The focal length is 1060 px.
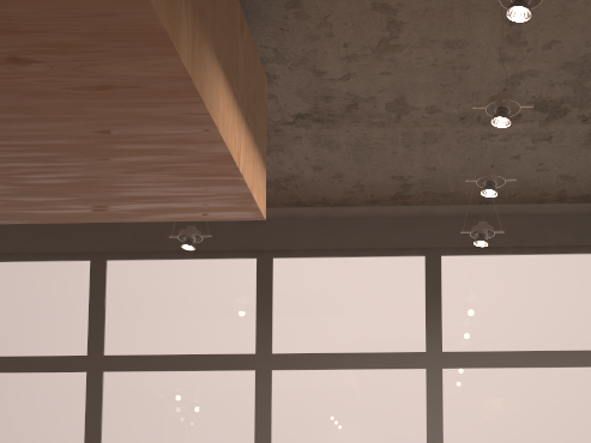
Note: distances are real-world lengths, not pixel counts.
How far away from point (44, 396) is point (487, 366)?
2.66m

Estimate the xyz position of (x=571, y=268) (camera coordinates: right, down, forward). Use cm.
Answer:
(164, 27, 626)

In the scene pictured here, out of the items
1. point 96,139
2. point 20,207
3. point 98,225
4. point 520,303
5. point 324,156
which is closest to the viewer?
point 96,139

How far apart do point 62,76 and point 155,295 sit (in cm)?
364

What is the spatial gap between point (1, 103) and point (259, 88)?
1205 millimetres

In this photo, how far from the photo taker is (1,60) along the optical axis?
9.57ft

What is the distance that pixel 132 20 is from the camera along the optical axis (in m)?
2.68

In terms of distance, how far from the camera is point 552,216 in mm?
6377

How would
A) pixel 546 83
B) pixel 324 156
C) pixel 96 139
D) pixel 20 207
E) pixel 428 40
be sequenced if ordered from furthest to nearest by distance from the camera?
pixel 324 156 → pixel 546 83 → pixel 428 40 → pixel 20 207 → pixel 96 139

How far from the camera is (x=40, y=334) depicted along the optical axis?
21.5 ft

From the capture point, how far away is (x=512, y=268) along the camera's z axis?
20.7 ft

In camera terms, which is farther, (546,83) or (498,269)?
(498,269)

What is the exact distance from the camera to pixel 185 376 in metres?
6.36

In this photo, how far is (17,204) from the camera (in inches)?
160

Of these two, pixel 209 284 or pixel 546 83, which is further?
pixel 209 284

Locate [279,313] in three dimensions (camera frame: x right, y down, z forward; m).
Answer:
(-0.10, 0.55, 6.41)

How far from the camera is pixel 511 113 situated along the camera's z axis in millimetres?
4071

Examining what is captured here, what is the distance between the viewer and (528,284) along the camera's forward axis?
20.6ft

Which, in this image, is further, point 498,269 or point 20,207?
point 498,269

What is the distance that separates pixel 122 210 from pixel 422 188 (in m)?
2.51

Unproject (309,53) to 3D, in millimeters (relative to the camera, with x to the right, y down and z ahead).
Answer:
(67, -689, 4596)

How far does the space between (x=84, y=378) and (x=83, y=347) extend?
7.5 inches

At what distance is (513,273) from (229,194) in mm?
2870
